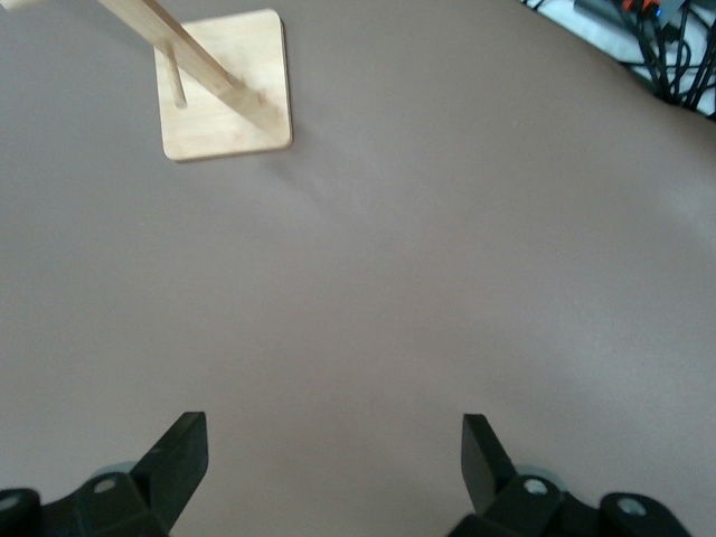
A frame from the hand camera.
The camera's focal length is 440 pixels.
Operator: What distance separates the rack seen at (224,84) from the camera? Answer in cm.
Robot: 50.2 cm
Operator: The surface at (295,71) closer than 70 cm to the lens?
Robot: yes
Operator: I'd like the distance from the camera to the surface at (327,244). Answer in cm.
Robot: 52.4 cm
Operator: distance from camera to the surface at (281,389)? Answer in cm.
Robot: 53.5 cm
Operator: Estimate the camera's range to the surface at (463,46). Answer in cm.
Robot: 49.5 cm
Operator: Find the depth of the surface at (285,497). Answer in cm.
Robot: 53.8 cm
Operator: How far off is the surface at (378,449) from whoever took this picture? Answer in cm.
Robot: 52.3 cm
